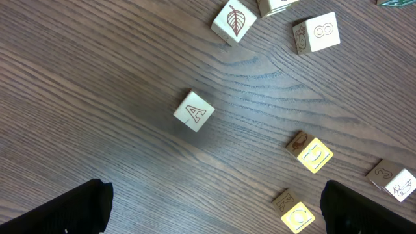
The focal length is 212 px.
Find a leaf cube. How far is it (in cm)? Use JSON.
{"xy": [234, 21], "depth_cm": 19.3}
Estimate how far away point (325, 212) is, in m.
0.09
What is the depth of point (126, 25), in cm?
21.7
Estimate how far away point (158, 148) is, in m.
0.24
